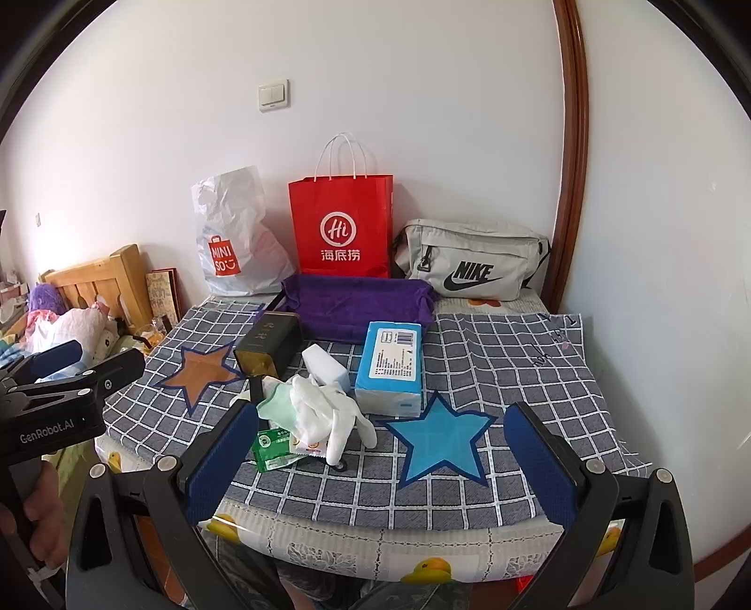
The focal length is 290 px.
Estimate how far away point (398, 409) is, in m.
0.391
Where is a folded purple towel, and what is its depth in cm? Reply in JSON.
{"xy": [357, 300], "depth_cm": 67.1}
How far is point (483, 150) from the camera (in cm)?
62.6
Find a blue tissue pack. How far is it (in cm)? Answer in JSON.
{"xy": [392, 366], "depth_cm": 40.7}
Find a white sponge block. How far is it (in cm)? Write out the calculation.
Position in the image: (326, 366)
Opposite edges: (302, 351), (348, 390)
Apparent size = √((348 - 302)² + (390 - 351)²) = 60 px
Real size ≈ 9.3 cm
Depth = focal length × real size / apparent size = 290 × 9.3 / 60 = 45.0 cm
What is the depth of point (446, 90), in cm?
54.7
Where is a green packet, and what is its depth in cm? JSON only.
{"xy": [270, 445], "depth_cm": 32.7}
